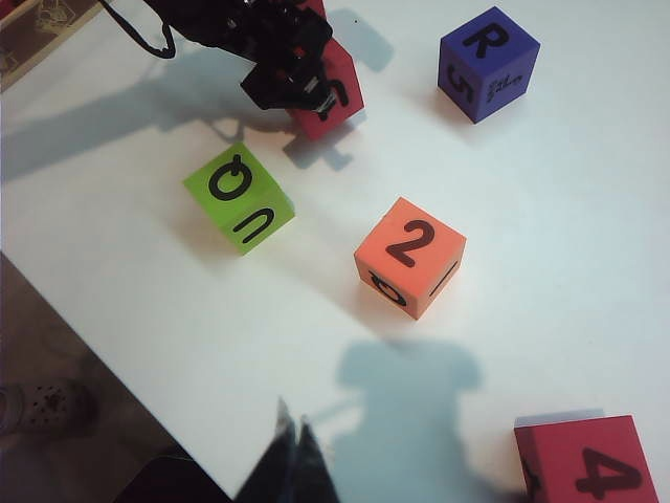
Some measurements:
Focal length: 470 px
0.11 m wide hole, the lime-green foam cube pass or not
Answer yes or no.
Answer: Yes.
